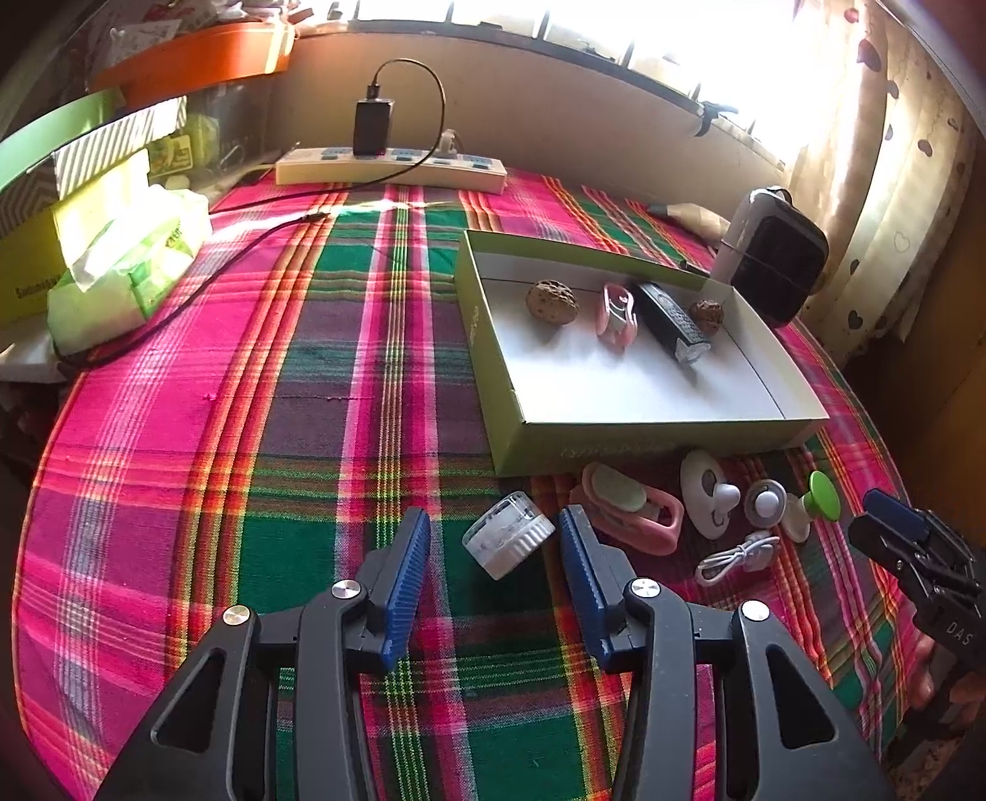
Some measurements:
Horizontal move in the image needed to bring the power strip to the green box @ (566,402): right.
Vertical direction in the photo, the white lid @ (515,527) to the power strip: up.
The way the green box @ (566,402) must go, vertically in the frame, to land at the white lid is down.
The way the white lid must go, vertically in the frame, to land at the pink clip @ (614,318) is up.
